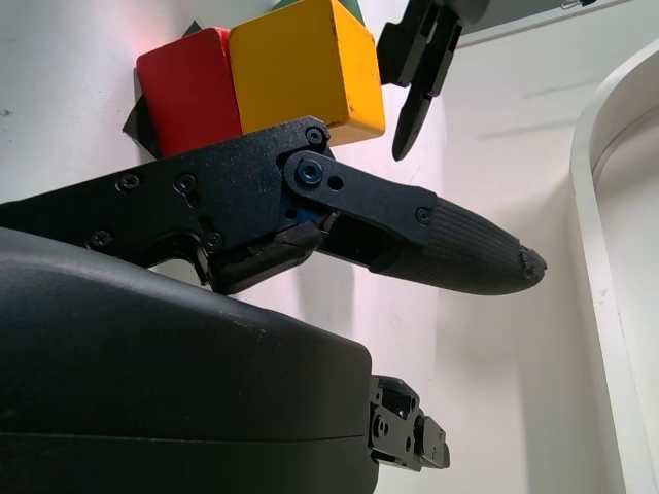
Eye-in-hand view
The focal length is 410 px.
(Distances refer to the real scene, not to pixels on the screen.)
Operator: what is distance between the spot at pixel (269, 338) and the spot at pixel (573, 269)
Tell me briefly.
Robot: About 80.3 centimeters.
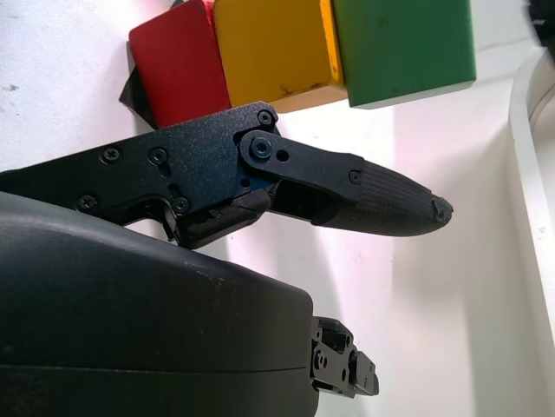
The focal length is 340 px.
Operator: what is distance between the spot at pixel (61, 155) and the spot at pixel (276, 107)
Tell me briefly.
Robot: About 8.8 centimeters.
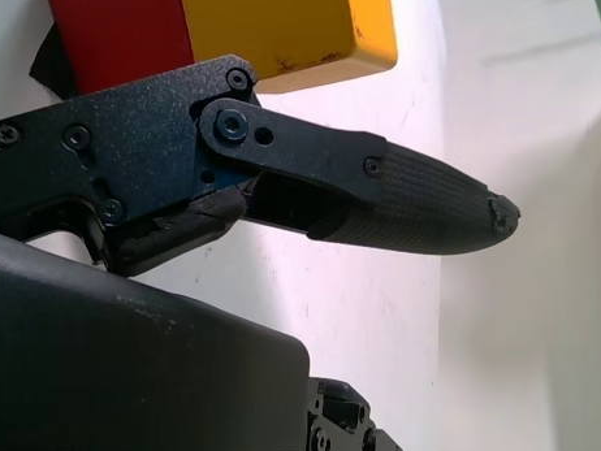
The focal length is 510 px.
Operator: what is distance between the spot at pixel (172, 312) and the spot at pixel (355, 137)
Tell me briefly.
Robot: About 4.7 centimeters.
